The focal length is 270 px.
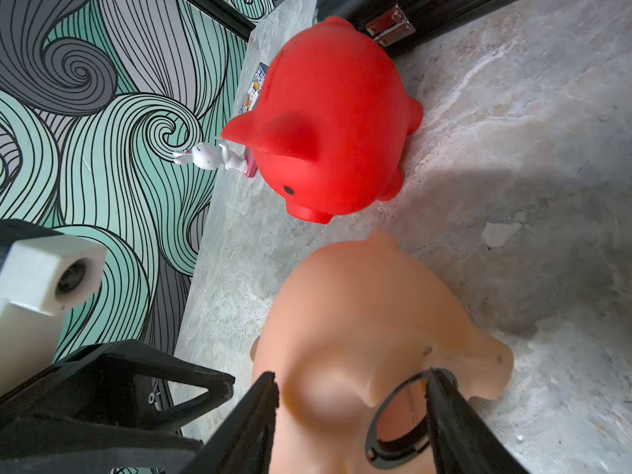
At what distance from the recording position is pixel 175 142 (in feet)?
1.957

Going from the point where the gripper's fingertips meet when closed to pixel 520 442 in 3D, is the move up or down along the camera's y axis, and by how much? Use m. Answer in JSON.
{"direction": "down", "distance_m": 0.042}

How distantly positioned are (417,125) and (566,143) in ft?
0.306

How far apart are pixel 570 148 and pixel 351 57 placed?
4.84 inches

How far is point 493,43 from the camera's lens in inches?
6.24

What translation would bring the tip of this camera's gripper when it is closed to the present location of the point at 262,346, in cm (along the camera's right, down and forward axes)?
(-3.4, -0.6, 2.3)

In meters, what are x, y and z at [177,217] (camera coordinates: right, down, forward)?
(-0.298, -0.041, 0.621)

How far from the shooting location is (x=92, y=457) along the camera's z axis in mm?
128

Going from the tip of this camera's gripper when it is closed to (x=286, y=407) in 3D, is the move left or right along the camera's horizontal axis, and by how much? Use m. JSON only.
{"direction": "left", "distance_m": 0.021}

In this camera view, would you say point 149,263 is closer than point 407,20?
No

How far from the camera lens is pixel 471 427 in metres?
0.062

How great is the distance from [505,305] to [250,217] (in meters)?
0.339

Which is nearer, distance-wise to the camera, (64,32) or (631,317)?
(631,317)

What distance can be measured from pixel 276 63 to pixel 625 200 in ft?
0.631

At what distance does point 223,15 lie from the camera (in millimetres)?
585

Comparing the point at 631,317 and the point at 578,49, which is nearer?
the point at 631,317

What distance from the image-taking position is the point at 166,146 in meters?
0.589

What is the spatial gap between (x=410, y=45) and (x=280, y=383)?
9.26 inches

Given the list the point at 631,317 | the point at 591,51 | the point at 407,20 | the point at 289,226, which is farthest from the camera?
the point at 289,226

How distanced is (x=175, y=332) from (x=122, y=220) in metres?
0.257

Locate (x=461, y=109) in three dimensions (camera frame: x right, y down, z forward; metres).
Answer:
(0.099, -0.081, 0.169)

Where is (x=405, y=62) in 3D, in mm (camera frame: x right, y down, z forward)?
(76, -137, 215)

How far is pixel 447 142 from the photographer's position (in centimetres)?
17.3

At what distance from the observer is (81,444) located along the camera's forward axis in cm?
12.8

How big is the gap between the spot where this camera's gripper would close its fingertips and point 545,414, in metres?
0.100

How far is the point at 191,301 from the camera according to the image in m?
0.562

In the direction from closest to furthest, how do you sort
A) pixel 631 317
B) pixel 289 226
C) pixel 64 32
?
1. pixel 631 317
2. pixel 289 226
3. pixel 64 32
